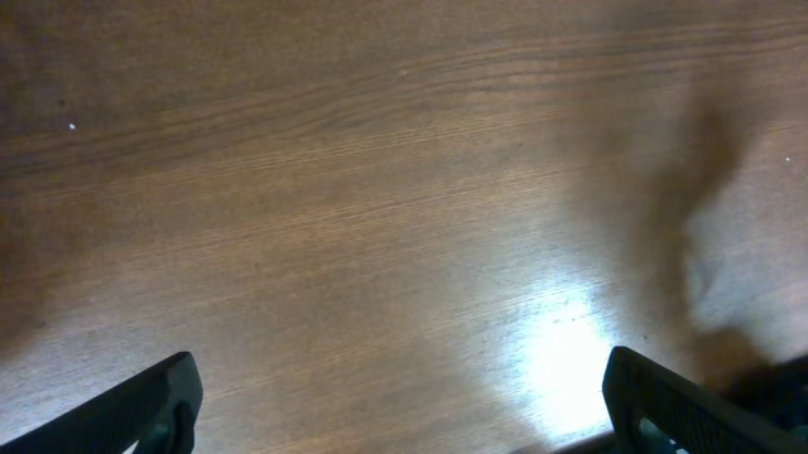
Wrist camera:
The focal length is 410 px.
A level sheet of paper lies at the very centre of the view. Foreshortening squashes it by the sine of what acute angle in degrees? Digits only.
76
